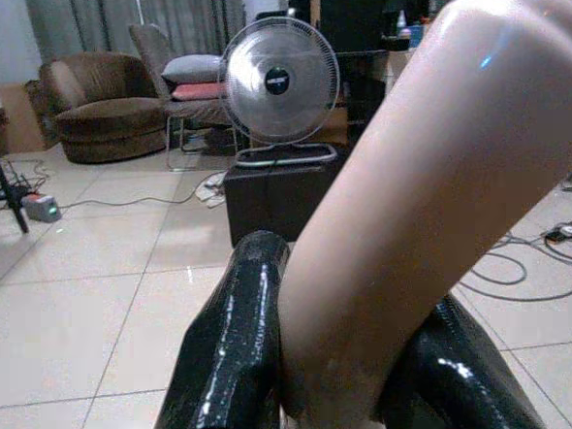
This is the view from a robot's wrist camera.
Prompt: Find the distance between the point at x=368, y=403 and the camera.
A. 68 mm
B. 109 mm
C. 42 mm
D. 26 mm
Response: A.

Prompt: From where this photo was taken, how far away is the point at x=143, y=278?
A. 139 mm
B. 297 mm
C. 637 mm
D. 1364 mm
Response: D.

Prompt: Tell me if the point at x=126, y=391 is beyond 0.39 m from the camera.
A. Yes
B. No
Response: A.

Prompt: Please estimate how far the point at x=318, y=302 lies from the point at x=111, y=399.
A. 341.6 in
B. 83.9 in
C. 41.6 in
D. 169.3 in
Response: C.

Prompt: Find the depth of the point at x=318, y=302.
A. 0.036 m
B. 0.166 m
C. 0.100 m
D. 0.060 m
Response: D.

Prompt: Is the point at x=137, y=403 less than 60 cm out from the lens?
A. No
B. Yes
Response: A.

